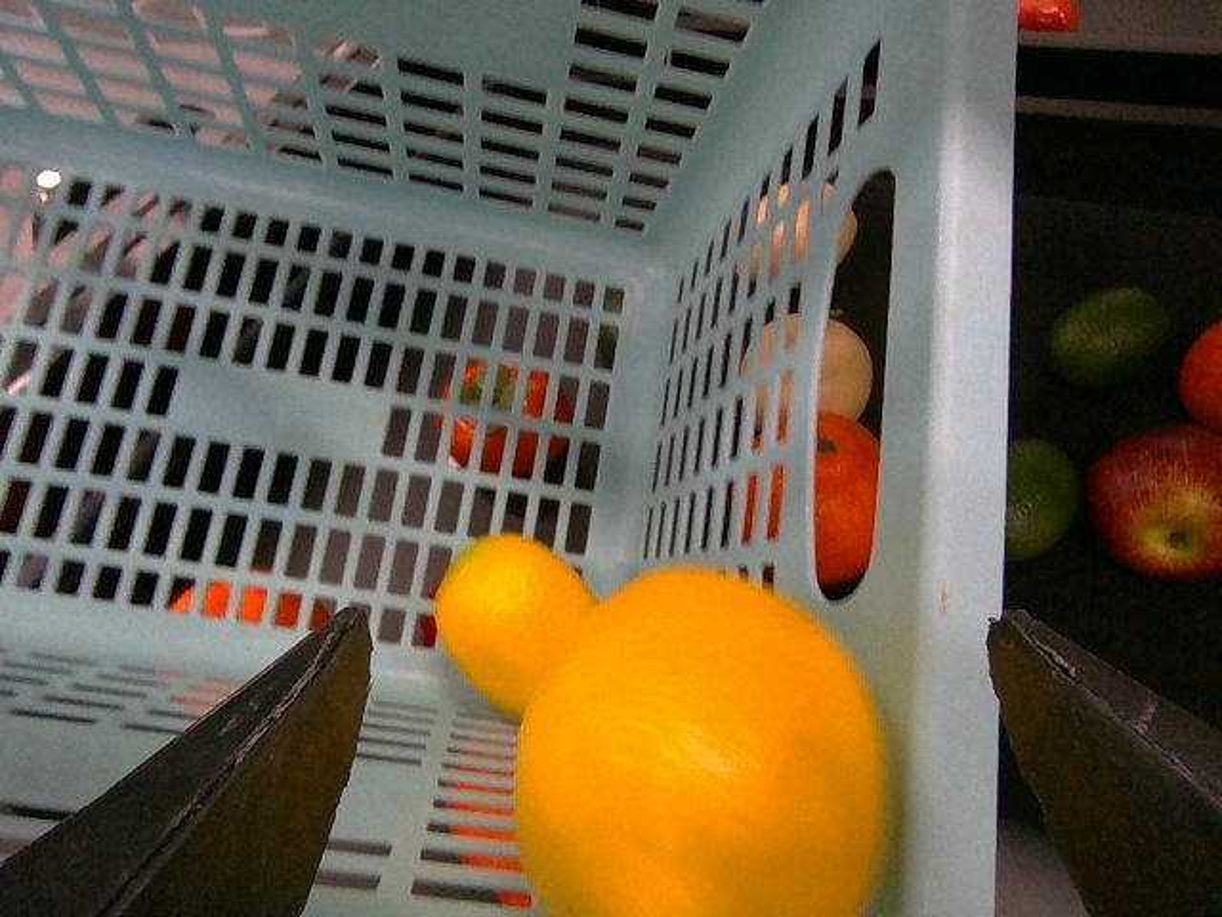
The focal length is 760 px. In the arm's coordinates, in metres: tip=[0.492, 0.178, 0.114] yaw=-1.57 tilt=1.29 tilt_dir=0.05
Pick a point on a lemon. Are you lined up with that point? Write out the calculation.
Lemon: at (701, 753)
Spot straight below the gripper: (690, 761)
Gap right in the picture ≈ 0.002 m
Gap up in the picture ≈ 0.001 m
Picture right, in the arm's axes = (cos(yaw), sin(yaw)) = (cos(-1.57), sin(-1.57)) = (0.001, -1.000)
Picture up, in the arm's axes = (-sin(yaw), cos(yaw)) = (1.000, 0.001)
Move = gap right * picture right + gap up * picture up = 0.002 * (0.001, -1.000) + 0.001 * (1.000, 0.001) = (0.001, -0.002) m
Target = tip + move = (0.492, 0.178) + (0.001, -0.002) = (0.493, 0.176) m
Length of the move = sqrt(0.001^2 + (-0.002)^2) = 0.002 m
Lined up (within 0.02 m)? 0.002 < 0.02, so yes
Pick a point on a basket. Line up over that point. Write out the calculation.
Basket: at (281, 211)
Spot straight below the gripper: (690, 761)
Gap right in the picture ≈ -0.165 m
Gap up in the picture ≈ 0.257 m
Picture right, in the arm's axes = (cos(yaw), sin(yaw)) = (cos(-1.57), sin(-1.57)) = (0.001, -1.000)
Picture up, in the arm's axes = (-sin(yaw), cos(yaw)) = (1.000, 0.001)
Move = gap right * picture right + gap up * picture up = -0.165 * (0.001, -1.000) + 0.257 * (1.000, 0.001) = (0.257, 0.165) m
Target = tip + move = (0.492, 0.178) + (0.257, 0.165) = (0.749, 0.343) m
Length of the move = sqrt(0.257^2 + 0.165^2) = 0.305 m
Lined up before the move (within 0.02 m)? 0.305 >= 0.02, so no
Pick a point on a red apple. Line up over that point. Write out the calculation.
Red apple: at (1156, 486)
Spot straight below the gripper: (690, 761)
Gap right in the picture ≈ 0.259 m
Gap up in the picture ≈ 0.234 m
Picture right, in the arm's axes = (cos(yaw), sin(yaw)) = (cos(-1.57), sin(-1.57)) = (0.001, -1.000)
Picture up, in the arm's axes = (-sin(yaw), cos(yaw)) = (1.000, 0.001)
Move = gap right * picture right + gap up * picture up = 0.259 * (0.001, -1.000) + 0.234 * (1.000, 0.001) = (0.234, -0.259) m
Target = tip + move = (0.492, 0.178) + (0.234, -0.259) = (0.726, -0.081) m
Length of the move = sqrt(0.234^2 + (-0.259)^2) = 0.349 m
Lined up before the move (within 0.02 m)? 0.349 >= 0.02, so no
